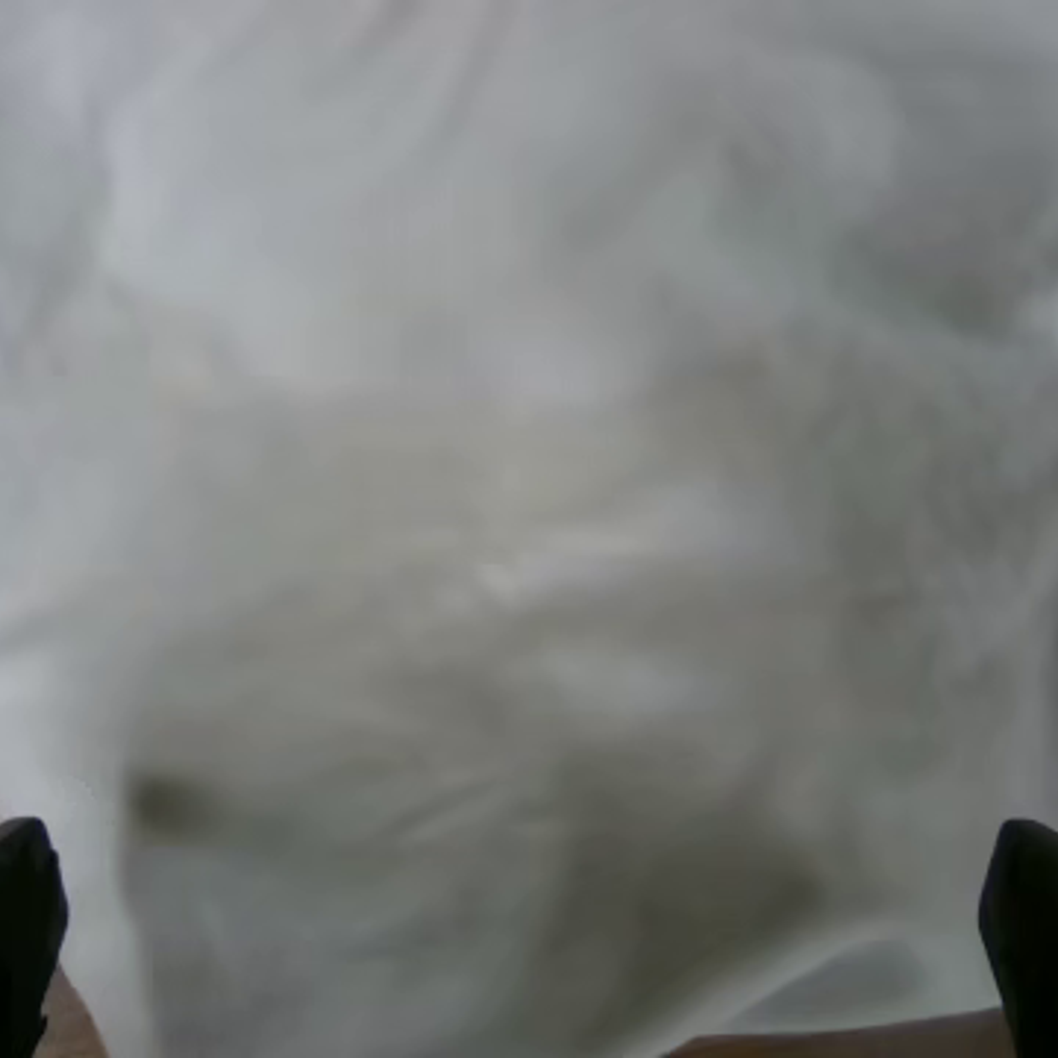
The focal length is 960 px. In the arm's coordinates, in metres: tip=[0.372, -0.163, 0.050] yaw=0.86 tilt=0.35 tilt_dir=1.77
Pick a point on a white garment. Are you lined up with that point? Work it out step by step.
White garment: pixel (603, 442)
Where the gripper would land: (440, 675)
Offset right in the image ~ 0.026 m
Offset up in the image ~ 0.037 m
Image right, in the arm's axes = (cos(yaw), sin(yaw)) = (cos(0.86), sin(0.86)) = (0.652, 0.758)
Image up, in the arm's axes = (-sin(yaw), cos(yaw)) = (-0.758, 0.652)
Move = offset right * image right + offset up * image up = 0.026 * (0.652, 0.758) + 0.037 * (-0.758, 0.652) = (-0.011, 0.044) m
Target = tip + move = (0.372, -0.163) + (-0.011, 0.044) = (0.361, -0.119) m
Distance to move = sqrt((-0.011)**2 + 0.044**2) = 0.045 m
Lined up (within 0.02 m)? 0.045 >= 0.02, so no
